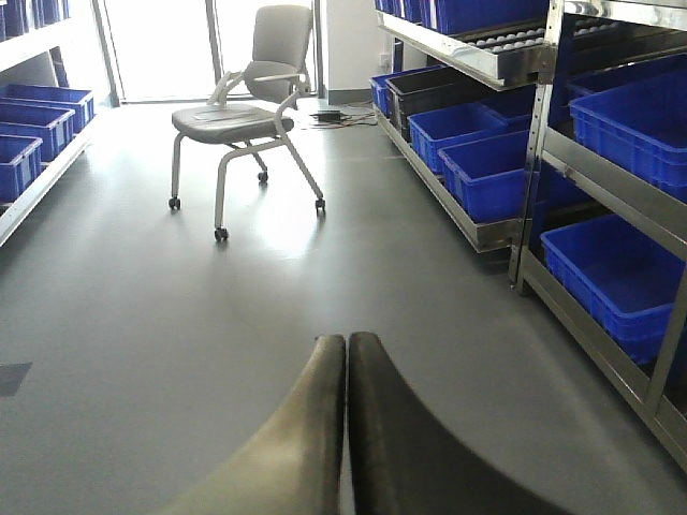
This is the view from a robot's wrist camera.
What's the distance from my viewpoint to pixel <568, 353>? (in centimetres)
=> about 151.3 centimetres
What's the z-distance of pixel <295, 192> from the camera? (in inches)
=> about 104.8 inches
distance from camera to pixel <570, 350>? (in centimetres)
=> about 152.7 centimetres
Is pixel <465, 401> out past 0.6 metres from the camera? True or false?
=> true
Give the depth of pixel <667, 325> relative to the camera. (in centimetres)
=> about 118.3 centimetres
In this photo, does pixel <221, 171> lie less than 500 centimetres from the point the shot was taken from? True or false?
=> true
